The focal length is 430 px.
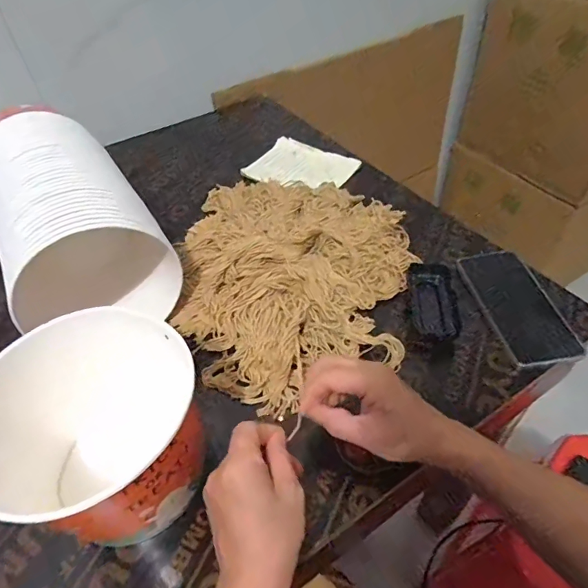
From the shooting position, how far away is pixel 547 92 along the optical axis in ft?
3.358

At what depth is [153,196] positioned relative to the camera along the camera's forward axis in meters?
0.731

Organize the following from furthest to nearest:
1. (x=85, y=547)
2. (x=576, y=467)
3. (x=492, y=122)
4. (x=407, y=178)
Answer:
(x=407, y=178) → (x=492, y=122) → (x=576, y=467) → (x=85, y=547)

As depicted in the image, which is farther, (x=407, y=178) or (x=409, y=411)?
(x=407, y=178)

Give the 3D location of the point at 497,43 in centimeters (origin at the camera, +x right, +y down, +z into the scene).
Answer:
(52.1, -64.3, 110.6)

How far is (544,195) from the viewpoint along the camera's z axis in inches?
46.84

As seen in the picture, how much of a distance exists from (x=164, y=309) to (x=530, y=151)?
1.126 meters

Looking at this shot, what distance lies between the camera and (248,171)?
73.0 centimetres

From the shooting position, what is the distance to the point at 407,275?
52.9 cm

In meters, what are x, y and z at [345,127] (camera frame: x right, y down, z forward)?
(0.187, -0.606, 1.573)

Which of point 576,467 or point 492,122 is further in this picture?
point 492,122

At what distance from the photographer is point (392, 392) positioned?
351mm

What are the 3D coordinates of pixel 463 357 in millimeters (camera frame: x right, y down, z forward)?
(181, 68, 462)

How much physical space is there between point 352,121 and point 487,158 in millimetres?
500

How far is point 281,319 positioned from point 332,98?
1.301 meters

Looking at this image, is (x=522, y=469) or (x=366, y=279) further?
(x=366, y=279)

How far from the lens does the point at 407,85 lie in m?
1.320

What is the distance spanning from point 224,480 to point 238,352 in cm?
18.7

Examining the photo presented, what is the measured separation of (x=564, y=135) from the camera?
1.043m

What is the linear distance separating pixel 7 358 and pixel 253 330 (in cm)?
22.1

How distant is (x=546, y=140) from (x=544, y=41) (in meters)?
0.233

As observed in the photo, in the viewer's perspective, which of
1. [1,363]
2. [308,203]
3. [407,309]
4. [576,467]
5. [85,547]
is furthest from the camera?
[576,467]

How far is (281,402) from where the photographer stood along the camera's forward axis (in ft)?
1.422
